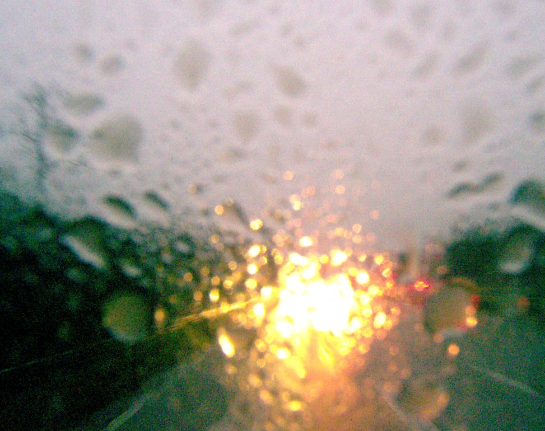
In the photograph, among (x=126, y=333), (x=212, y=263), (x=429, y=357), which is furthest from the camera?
(x=212, y=263)

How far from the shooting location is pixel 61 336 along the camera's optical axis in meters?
16.5

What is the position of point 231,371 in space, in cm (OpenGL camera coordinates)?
(-85, -310, -787)

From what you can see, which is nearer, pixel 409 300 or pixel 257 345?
pixel 257 345

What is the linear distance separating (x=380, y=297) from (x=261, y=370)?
1505 inches

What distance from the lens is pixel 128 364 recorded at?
8.91 m

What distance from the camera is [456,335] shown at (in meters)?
11.7

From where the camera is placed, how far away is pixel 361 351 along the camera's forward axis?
963 centimetres

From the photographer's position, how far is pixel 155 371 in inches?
315

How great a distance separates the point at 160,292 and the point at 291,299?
15.2 meters

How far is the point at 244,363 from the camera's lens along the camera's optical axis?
857 cm

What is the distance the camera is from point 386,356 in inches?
347

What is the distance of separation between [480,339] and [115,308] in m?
16.8

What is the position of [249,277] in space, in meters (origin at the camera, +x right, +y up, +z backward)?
(-3.46, -9.11, -59.45)

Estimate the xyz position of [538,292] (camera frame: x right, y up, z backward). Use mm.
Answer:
(10862, -3138, -16101)

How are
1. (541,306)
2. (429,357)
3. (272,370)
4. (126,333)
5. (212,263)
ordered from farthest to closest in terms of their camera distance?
1. (212,263)
2. (126,333)
3. (541,306)
4. (429,357)
5. (272,370)

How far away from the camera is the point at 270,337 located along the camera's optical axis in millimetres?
12705

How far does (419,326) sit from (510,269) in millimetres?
68511

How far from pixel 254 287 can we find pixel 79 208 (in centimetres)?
3799

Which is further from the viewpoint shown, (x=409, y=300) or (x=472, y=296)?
(x=409, y=300)

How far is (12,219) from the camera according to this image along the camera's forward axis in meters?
16.9

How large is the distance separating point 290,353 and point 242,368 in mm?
1766

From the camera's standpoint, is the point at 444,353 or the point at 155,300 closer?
the point at 444,353
